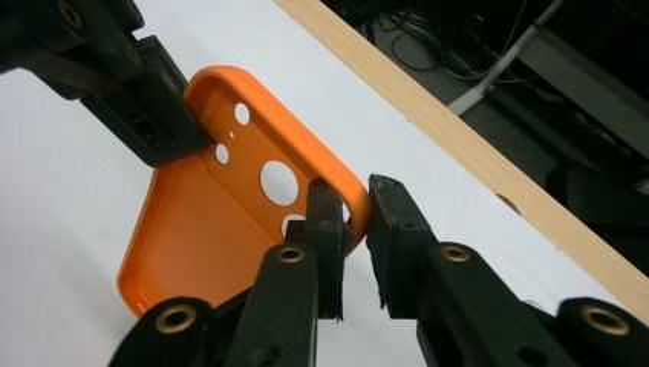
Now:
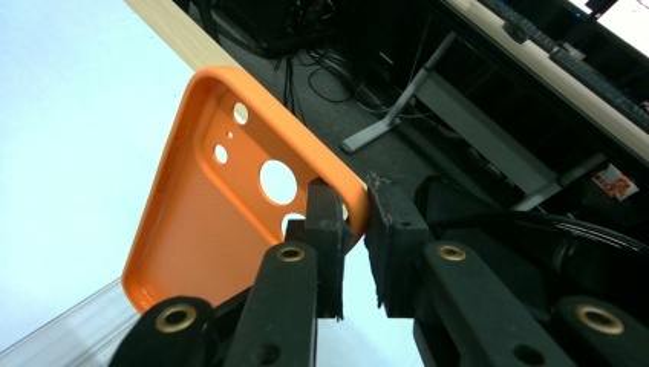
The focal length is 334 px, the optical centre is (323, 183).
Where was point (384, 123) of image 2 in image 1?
[478, 91]
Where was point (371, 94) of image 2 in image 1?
[459, 58]
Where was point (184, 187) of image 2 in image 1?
moved
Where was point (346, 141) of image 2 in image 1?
hidden
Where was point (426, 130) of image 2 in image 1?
[522, 95]
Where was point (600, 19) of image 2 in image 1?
out of view
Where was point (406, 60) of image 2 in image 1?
[502, 15]
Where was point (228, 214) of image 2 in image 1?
moved
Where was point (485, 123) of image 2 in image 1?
[611, 86]
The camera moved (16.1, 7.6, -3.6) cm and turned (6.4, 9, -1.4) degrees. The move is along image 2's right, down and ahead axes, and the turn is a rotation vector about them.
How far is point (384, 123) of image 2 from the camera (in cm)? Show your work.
Same point in image 1: (478, 91)
Lens distortion: small
Corrected for the turn = (478, 91) rotated by (-6.4, -9, 1.4) degrees = (417, 137)
Shift in x = 417 − 384 = 33 px
Pixels from centre = 417 − 323 = 94 px
Depth = (focal length × move right − pixels from centre × move ahead) / shift = (334 × 16.1 − 94 × (-3.6)) / 33 = (5377.4 − (-338.4)) / 33 = 5715.8 / 33 = 173.2 cm
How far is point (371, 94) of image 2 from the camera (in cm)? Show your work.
Same point in image 1: (459, 58)
Lens distortion: small
Corrected for the turn = (459, 58) rotated by (-6.4, -9, 1.4) degrees = (400, 106)
Shift in x = 400 − 371 = 29 px
Pixels from centre = 400 − 323 = 77 px
Depth = (focal length × move right − pixels from centre × move ahead) / shift = (334 × 16.1 − 77 × (-3.6)) / 29 = (5377.4 − (-277.2)) / 29 = 5654.6 / 29 = 195.0 cm
